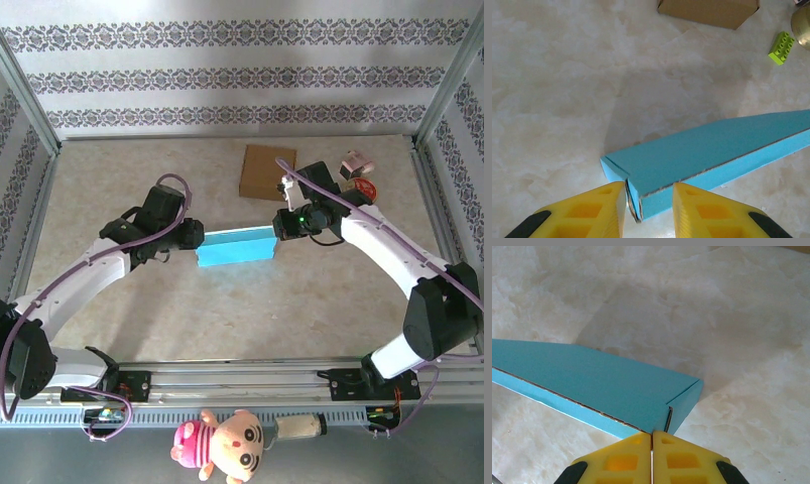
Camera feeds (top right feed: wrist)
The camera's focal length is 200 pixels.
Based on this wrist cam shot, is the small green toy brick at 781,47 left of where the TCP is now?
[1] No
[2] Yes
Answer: [1] No
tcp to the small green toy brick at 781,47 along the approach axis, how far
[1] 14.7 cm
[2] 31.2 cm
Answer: [2] 31.2 cm
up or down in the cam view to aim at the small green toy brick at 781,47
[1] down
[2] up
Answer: [2] up
